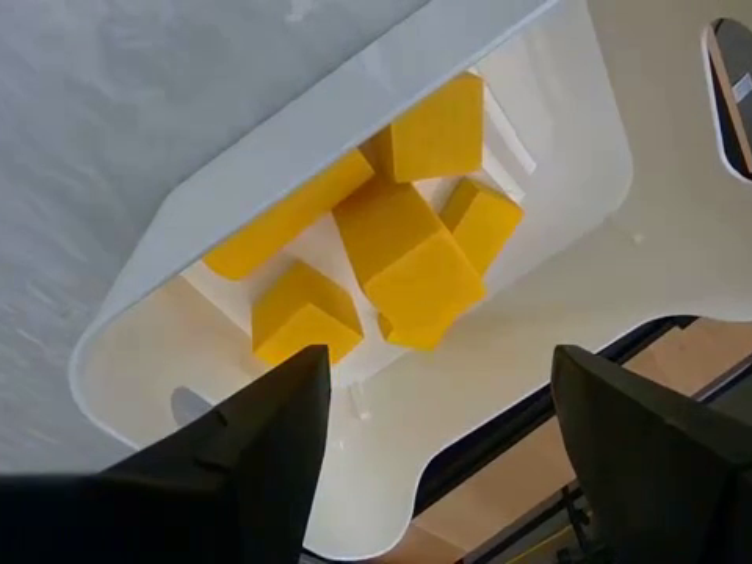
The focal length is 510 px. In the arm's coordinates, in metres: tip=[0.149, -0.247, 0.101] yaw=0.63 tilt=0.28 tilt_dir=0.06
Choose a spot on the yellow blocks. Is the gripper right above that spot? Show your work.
Yellow blocks: pixel (406, 249)
Going straight down, the gripper lands at: (382, 257)
Gap right in the image ≈ 0.007 m
Gap up in the image ≈ 0.004 m
Image right, in the arm's axes = (cos(yaw), sin(yaw)) = (cos(0.63), sin(0.63)) = (0.808, 0.589)
Image up, in the arm's axes = (-sin(yaw), cos(yaw)) = (-0.589, 0.808)
Move = gap right × image right + gap up × image up = 0.007 × (0.808, 0.589) + 0.004 × (-0.589, 0.808) = (0.003, 0.007) m
New position = tip + move = (0.149, -0.247) + (0.003, 0.007) = (0.152, -0.240) m
Distance to move = √(0.003² + 0.007²) = 0.008 m
Lined up (within 0.02 m)? 0.008 < 0.02, so yes
